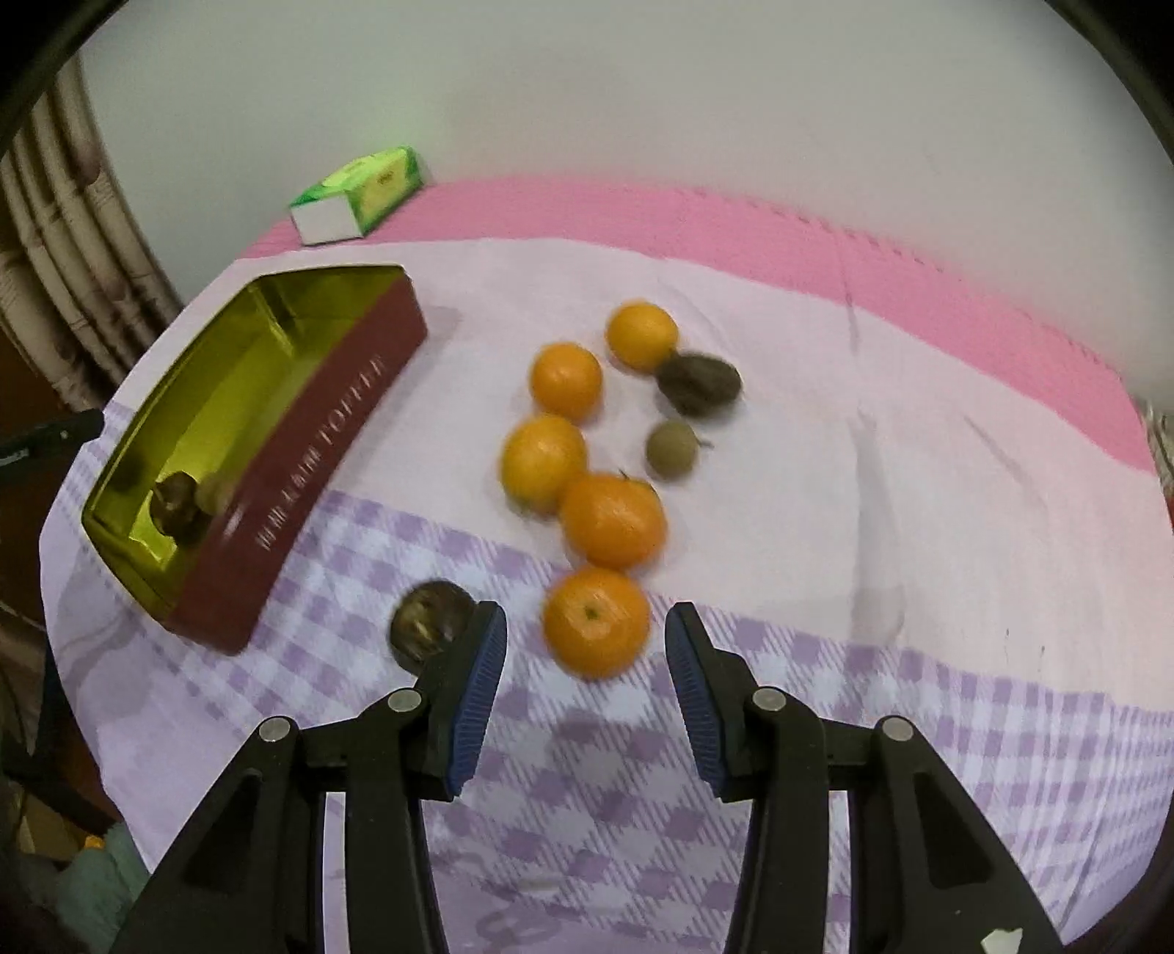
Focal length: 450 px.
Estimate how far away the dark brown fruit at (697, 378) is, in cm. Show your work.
True size ≈ 3.2 cm
Edge pixels: (679, 354), (720, 409)
Size in pixels = √((720 - 679)² + (409 - 354)²) = 69 px
Depth = focal length × true size / size in pixels = 450 × 3.2 / 69 = 20.9 cm
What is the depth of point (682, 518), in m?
0.193
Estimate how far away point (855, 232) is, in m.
0.328
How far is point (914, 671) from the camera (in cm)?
14.4
